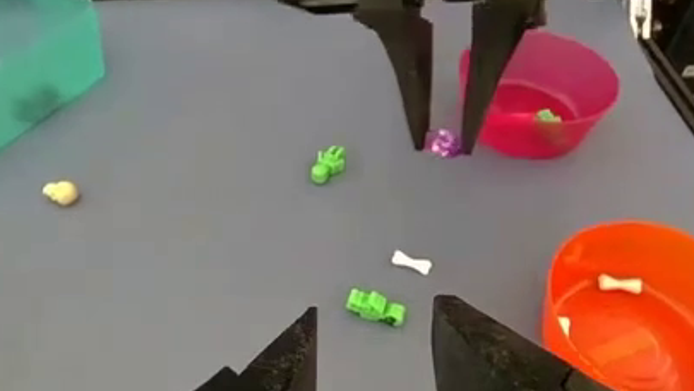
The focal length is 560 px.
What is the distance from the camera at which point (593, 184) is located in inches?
16.50

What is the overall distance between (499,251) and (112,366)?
254mm

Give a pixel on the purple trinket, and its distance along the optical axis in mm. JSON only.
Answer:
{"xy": [444, 143], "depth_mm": 306}

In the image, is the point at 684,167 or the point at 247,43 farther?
the point at 247,43

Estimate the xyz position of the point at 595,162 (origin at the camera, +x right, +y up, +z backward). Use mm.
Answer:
(188, 25, -435)

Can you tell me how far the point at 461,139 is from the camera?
0.978 ft

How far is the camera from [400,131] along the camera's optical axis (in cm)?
45.3

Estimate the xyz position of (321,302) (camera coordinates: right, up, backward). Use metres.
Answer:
(-0.016, -0.067, -0.343)

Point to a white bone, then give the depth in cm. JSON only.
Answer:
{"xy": [410, 263], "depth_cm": 36.2}

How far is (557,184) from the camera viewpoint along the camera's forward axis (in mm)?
418

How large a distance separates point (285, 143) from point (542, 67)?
0.741 feet

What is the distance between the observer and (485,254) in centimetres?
37.2

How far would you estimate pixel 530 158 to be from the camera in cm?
43.3

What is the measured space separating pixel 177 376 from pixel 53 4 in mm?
368

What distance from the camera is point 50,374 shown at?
30.5 centimetres

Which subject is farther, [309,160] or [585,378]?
[309,160]

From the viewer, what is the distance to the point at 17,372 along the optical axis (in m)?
0.30

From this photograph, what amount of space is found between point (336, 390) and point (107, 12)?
0.47 meters

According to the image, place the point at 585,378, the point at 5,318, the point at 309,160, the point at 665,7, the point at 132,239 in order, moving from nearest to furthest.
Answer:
the point at 585,378 < the point at 5,318 < the point at 132,239 < the point at 309,160 < the point at 665,7
